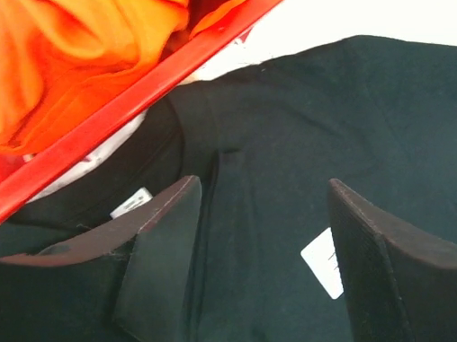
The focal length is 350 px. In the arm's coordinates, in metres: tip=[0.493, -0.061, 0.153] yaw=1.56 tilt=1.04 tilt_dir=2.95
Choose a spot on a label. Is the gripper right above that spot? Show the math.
Label: pixel (319, 257)
Going straight down, the gripper lands at: (213, 189)
Offset right in the image ≈ 0.087 m
Offset up in the image ≈ -0.054 m
Image right, in the arm's axes = (cos(yaw), sin(yaw)) = (cos(1.56), sin(1.56)) = (0.011, 1.000)
Image up, in the arm's axes = (-sin(yaw), cos(yaw)) = (-1.000, 0.011)
Move = offset right · image right + offset up · image up = 0.087 · (0.011, 1.000) + (-0.054) · (-1.000, 0.011) = (0.055, 0.086) m
New position = tip + move = (0.493, -0.061) + (0.055, 0.086) = (0.548, 0.025) m
Length of the move = √(0.055² + 0.086²) = 0.102 m
Lined up (within 0.02 m)? 0.102 ≥ 0.02, so no
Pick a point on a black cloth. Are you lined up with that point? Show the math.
Black cloth: pixel (411, 122)
Going straight down, the gripper lands at: (213, 189)
Offset right in the image ≈ 0.175 m
Offset up in the image ≈ 0.062 m
Image right, in the arm's axes = (cos(yaw), sin(yaw)) = (cos(1.56), sin(1.56)) = (0.011, 1.000)
Image up, in the arm's axes = (-sin(yaw), cos(yaw)) = (-1.000, 0.011)
Move = offset right · image right + offset up · image up = 0.175 · (0.011, 1.000) + 0.062 · (-1.000, 0.011) = (-0.060, 0.176) m
New position = tip + move = (0.493, -0.061) + (-0.060, 0.176) = (0.433, 0.115) m
Length of the move = √((-0.060)² + 0.176²) = 0.186 m
Lined up (within 0.02 m)? 0.186 ≥ 0.02, so no
